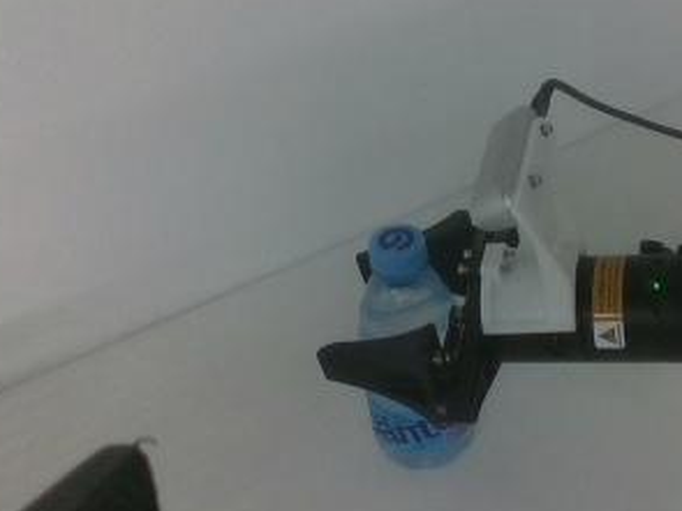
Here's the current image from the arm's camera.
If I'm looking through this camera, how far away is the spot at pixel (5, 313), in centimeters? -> 73.6 cm.
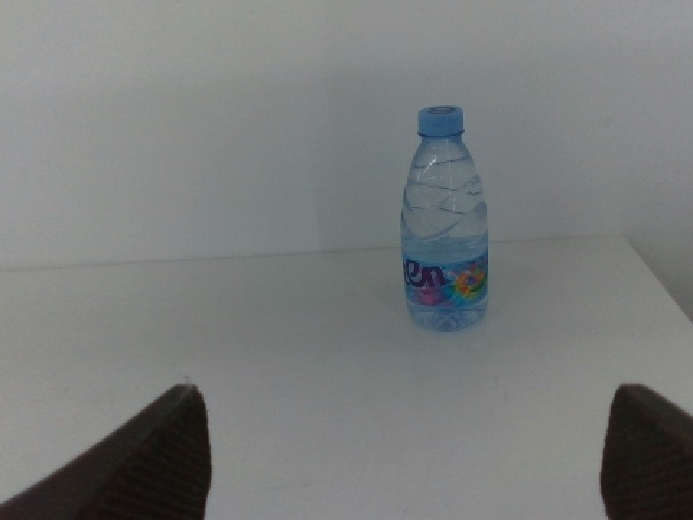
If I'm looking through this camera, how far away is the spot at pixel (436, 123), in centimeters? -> 45.2 cm.
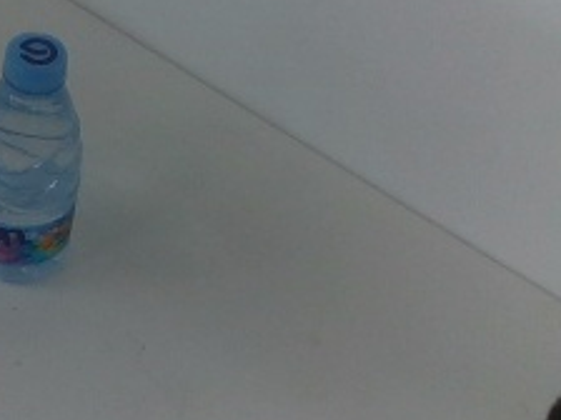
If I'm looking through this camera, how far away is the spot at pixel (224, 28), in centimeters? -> 77.4 cm.
